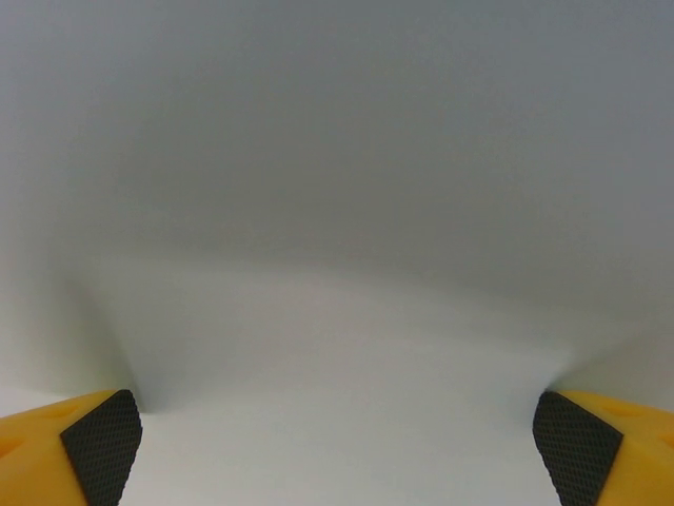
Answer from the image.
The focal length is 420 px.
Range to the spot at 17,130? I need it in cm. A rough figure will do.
Approximately 7 centimetres

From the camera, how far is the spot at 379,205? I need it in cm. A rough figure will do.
Approximately 7 centimetres

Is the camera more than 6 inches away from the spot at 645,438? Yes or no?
No

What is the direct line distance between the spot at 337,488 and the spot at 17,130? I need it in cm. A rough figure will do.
Approximately 11 centimetres

